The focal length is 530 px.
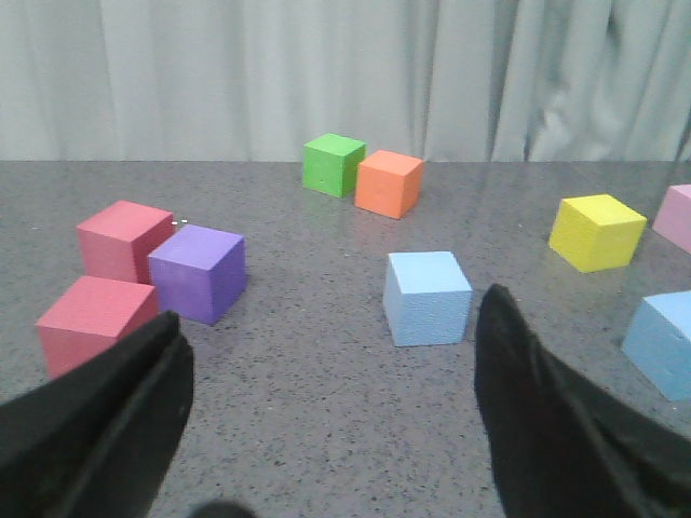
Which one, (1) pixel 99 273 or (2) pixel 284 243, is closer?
(1) pixel 99 273

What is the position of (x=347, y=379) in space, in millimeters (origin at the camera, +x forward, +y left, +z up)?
(425, -1, -116)

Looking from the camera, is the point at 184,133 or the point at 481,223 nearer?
the point at 481,223

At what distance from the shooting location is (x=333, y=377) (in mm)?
426

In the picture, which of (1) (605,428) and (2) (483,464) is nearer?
(1) (605,428)

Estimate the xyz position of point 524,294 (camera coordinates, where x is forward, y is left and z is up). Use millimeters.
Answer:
(532, -178, -59)

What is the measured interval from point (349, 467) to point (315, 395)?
0.066 metres

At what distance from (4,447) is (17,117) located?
805mm

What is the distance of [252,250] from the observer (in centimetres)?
57.8

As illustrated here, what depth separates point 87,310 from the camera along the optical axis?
0.389 metres

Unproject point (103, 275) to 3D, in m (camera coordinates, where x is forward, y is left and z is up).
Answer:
(0.503, 0.230, -0.038)

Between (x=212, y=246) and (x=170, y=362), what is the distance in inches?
15.13

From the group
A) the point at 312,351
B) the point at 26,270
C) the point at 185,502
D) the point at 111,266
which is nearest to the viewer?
the point at 185,502

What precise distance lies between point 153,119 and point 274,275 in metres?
0.347

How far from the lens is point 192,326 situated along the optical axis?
46.9 cm

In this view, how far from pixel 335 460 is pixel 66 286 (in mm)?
316

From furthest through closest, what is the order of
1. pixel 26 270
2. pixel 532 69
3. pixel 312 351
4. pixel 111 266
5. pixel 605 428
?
1. pixel 532 69
2. pixel 26 270
3. pixel 111 266
4. pixel 312 351
5. pixel 605 428

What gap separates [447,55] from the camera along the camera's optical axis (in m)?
0.720

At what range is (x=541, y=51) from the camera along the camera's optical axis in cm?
76.0

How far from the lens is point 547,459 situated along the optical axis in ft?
0.278

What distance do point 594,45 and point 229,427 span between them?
2.274 feet

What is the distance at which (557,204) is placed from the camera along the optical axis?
70.4 cm

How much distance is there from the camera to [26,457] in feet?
0.206
